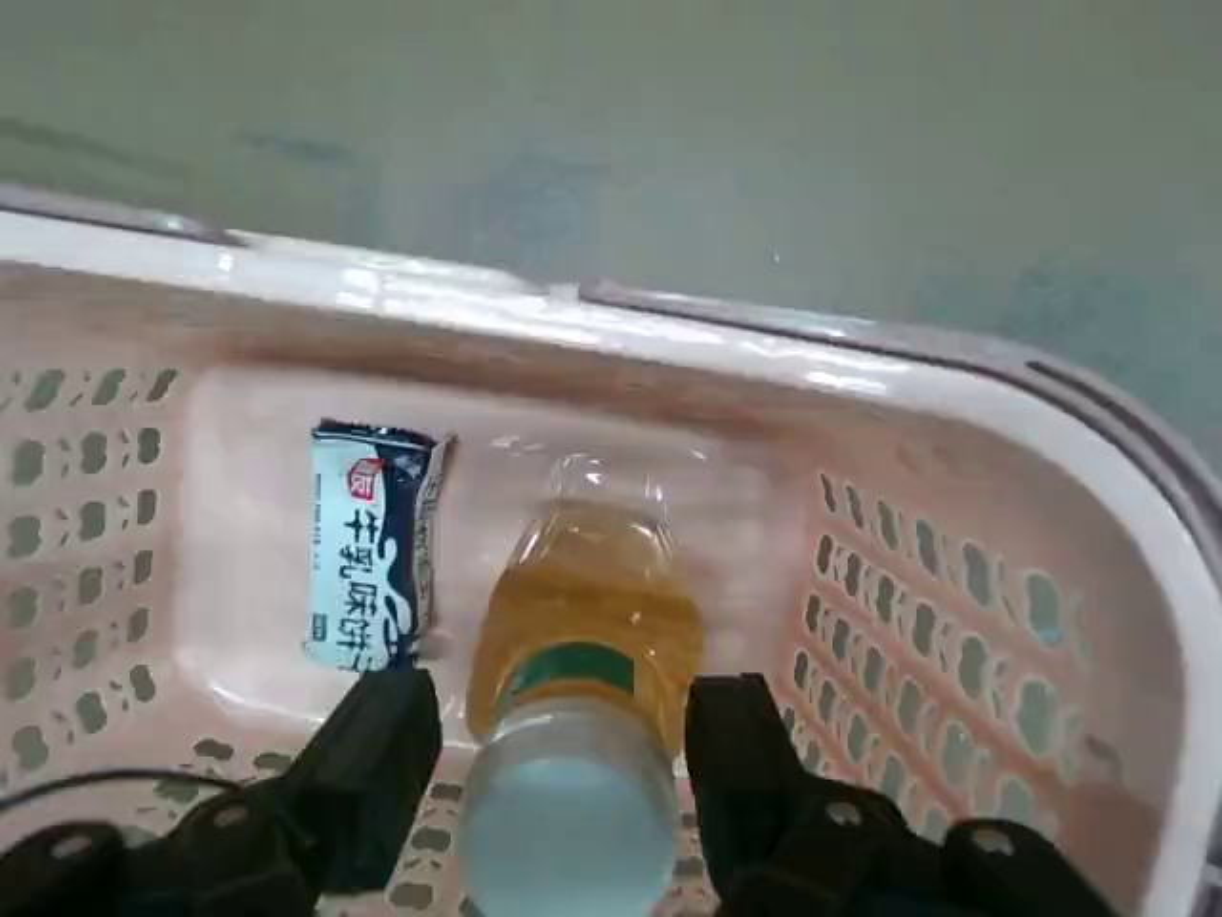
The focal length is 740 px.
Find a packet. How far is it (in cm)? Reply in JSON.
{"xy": [367, 575], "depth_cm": 26.2}
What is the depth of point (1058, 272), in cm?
27.3
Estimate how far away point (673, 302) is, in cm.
11.2
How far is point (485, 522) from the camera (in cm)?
28.1
